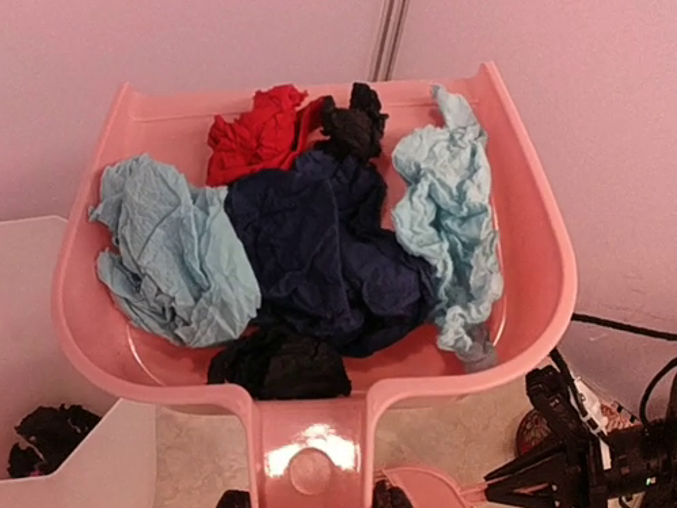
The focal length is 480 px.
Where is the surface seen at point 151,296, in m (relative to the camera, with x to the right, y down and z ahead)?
(-0.050, 0.011, 0.122)

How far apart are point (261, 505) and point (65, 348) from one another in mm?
60

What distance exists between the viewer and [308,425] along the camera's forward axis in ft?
0.280

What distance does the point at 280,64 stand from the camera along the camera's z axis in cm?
65.4

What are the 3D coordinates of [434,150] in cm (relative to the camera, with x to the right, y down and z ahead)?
(2.8, -3.0, 13.7)

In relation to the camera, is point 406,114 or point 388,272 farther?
point 406,114

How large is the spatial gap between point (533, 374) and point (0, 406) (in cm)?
46.6

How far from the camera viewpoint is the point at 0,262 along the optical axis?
0.310 meters

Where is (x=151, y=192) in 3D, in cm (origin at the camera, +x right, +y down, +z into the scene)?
(-5.0, -1.7, 12.1)

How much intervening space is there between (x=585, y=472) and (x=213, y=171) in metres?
0.335

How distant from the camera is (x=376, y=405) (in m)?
0.089

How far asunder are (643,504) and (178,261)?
695 mm

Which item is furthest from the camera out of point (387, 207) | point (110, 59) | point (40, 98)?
point (110, 59)

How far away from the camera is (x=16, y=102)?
39.9 cm

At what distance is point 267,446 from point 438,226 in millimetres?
76

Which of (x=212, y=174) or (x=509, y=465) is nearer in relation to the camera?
(x=212, y=174)

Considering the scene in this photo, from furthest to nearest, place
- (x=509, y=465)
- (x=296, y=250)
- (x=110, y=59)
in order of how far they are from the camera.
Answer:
(x=110, y=59)
(x=509, y=465)
(x=296, y=250)

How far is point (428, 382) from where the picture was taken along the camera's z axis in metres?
0.095

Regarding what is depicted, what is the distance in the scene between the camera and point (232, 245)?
0.391 ft

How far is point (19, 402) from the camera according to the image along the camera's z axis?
1.240 feet

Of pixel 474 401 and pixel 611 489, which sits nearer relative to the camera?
pixel 611 489

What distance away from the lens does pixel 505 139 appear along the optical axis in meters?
0.145

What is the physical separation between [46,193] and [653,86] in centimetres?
77.9
